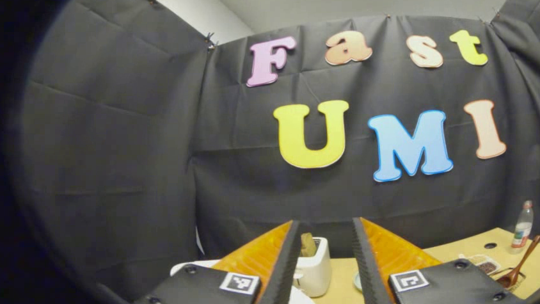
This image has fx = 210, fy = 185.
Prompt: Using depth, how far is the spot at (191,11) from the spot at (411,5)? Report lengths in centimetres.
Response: 267.7cm

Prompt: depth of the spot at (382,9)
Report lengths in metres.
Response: 1.688m

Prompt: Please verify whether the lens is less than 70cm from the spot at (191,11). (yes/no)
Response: no

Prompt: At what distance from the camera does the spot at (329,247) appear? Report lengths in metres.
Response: 0.759m

